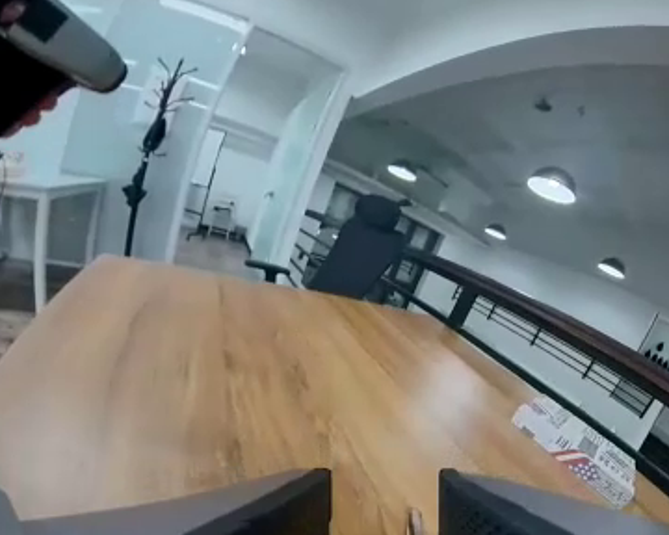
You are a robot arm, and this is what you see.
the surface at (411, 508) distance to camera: 0.198 m.
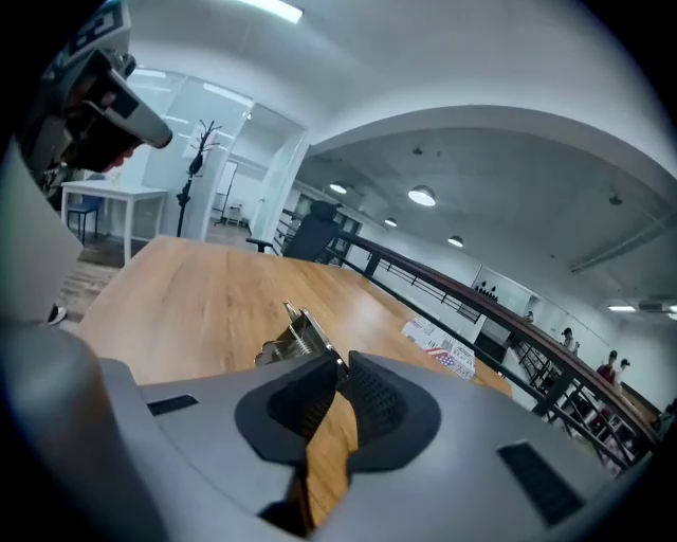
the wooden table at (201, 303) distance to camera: 0.258 m.
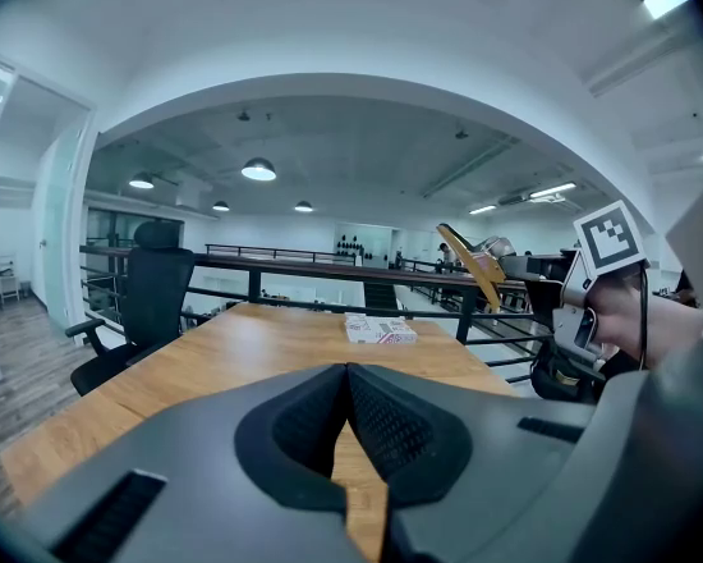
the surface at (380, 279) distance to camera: 1.078 m.
